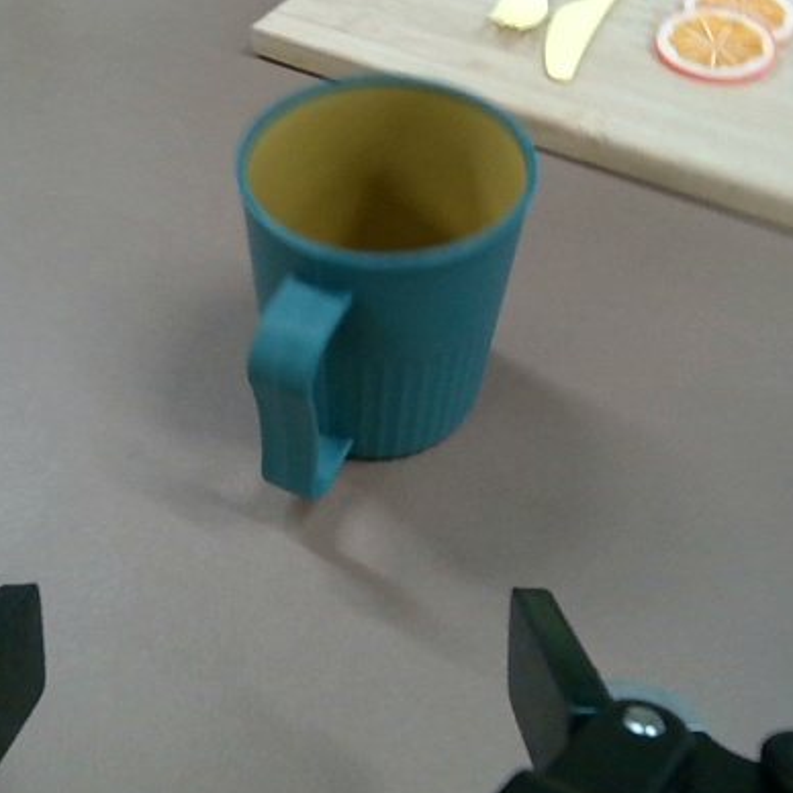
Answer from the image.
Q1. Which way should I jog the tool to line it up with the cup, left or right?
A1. Right.

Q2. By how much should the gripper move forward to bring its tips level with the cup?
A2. About 4.1 cm.

